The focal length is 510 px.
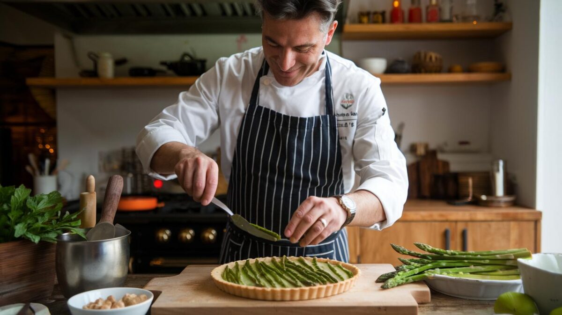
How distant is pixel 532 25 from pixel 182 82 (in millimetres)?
2172

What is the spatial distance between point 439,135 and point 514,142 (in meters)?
0.53

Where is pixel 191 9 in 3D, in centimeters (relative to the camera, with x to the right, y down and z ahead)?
(-59, -97, 332)

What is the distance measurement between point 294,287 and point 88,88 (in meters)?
3.06

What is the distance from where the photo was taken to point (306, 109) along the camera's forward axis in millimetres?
1900

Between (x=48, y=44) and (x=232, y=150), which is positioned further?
(x=48, y=44)

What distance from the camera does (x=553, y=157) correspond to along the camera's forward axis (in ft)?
9.69

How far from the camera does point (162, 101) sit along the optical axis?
374 centimetres

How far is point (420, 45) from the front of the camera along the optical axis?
3.60 meters

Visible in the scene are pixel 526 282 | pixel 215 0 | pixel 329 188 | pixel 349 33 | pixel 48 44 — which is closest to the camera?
pixel 526 282

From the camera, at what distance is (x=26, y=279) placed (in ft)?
4.12

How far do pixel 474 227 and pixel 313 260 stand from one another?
5.93ft

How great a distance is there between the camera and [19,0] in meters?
2.62

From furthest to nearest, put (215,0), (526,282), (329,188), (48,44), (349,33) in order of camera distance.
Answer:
(48,44)
(349,33)
(215,0)
(329,188)
(526,282)

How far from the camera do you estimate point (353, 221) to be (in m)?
1.42

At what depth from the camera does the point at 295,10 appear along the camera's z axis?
5.08 ft

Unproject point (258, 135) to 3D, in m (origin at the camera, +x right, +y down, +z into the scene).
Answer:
(-0.08, -0.08, 1.91)

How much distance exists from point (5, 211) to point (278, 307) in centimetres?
71

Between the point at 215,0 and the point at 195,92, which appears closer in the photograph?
the point at 195,92

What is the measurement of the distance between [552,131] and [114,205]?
2588mm

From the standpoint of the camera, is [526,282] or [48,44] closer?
[526,282]

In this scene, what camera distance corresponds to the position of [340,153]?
1.90 m

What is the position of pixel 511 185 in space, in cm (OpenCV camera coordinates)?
(149, 18, 327)
